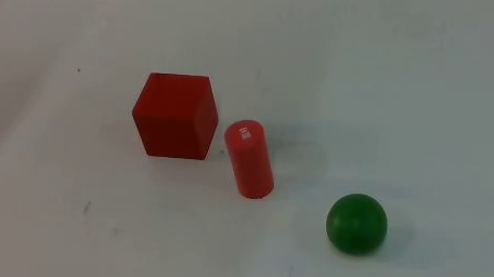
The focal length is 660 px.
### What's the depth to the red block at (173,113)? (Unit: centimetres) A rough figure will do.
about 50 centimetres

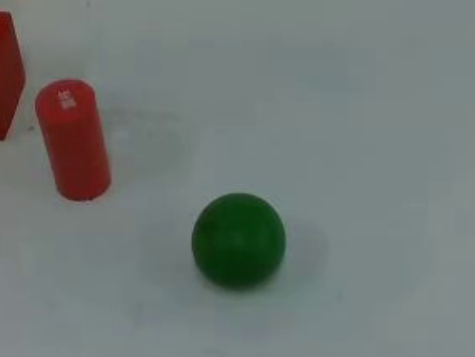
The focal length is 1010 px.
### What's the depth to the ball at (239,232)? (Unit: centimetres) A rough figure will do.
about 44 centimetres

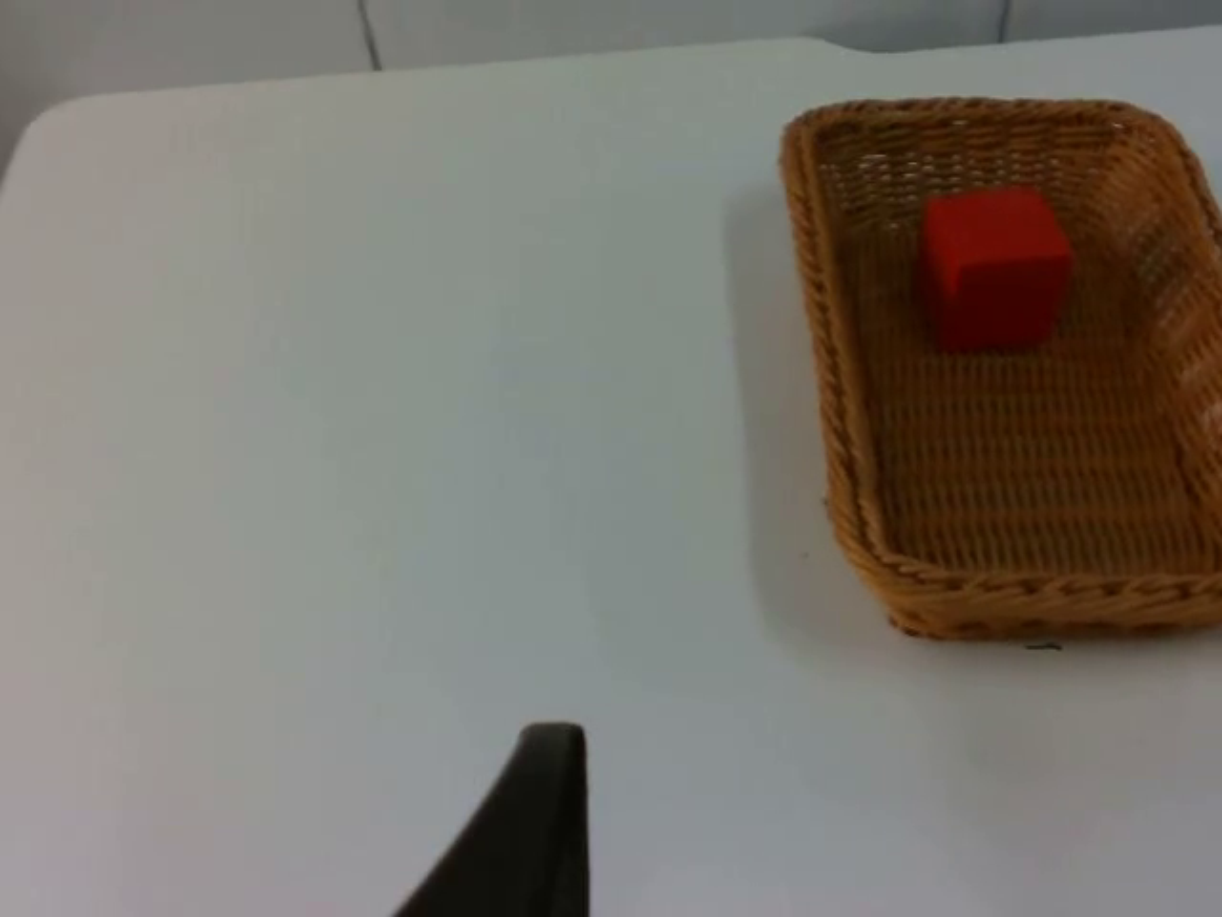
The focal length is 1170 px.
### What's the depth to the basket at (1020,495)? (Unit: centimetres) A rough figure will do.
about 47 centimetres

